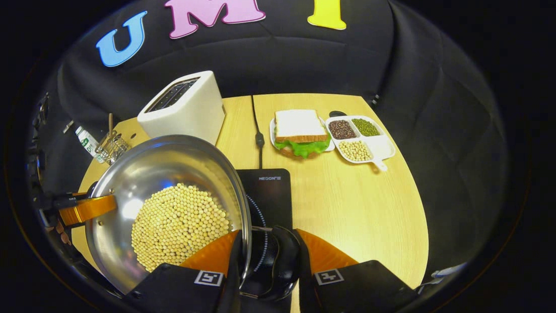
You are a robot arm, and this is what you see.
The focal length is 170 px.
How far away does the spot at (222, 269) sit from the point where this was shot? (Unit: centimeters) A rough figure will do.
The camera is 7 centimetres from the spot at (222, 269).
Could you work out the distance between the black induction cooktop near (271, 187) and the black side handle near (280, 263)? (Unit: centimeters) A rough figure will do.
Roughly 16 centimetres in a straight line.
Give me the depth of the black induction cooktop near (271, 187). (Unit: centimeters) A rough figure will do.
Roughly 24 centimetres.
does the black side handle near (280, 263) exceed 4 centimetres in distance from the camera
Yes.
Quick one: depth of the spot at (342, 232)? (Unit: centimeters) A rough figure will do.
That's 22 centimetres.
